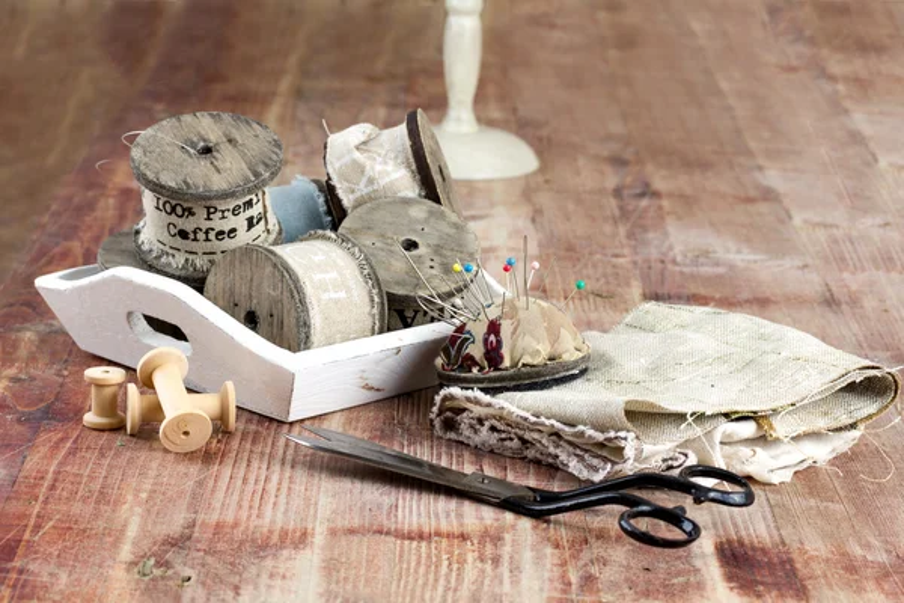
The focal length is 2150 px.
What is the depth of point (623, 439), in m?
0.992
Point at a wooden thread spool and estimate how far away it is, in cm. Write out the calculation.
Location: (302, 291)
Opposite edges: (207, 282), (384, 299)
Apparent size = sqrt((384 - 207)**2 + (299 - 282)**2) = 178 px
Actual size ~ 8.8 cm
Distance from the camera = focal length * actual size / apparent size = 2150 * 8.8 / 178 = 106.3 cm
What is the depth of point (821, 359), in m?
1.052
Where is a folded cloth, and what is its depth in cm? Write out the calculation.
Location: (684, 398)
Opposite edges: (431, 416), (897, 385)
Apparent size = sqrt((897 - 431)**2 + (416 - 385)**2) = 467 px
Actual size ~ 22.4 cm
Distance from the camera = focal length * actual size / apparent size = 2150 * 22.4 / 467 = 103.1 cm
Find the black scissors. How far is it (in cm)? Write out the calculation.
Location: (553, 499)
Opposite edges: (287, 436), (748, 504)
Apparent size = sqrt((748 - 287)**2 + (504 - 436)**2) = 466 px
Actual size ~ 20.9 cm
Distance from the camera = focal length * actual size / apparent size = 2150 * 20.9 / 466 = 96.4 cm
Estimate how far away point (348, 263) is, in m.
1.072
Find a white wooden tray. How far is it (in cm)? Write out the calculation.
Location: (234, 347)
Opposite edges: (35, 284), (433, 383)
Apparent size = sqrt((433 - 35)**2 + (383 - 284)**2) = 410 px
Actual size ~ 20.3 cm
Distance from the camera = focal length * actual size / apparent size = 2150 * 20.3 / 410 = 106.5 cm
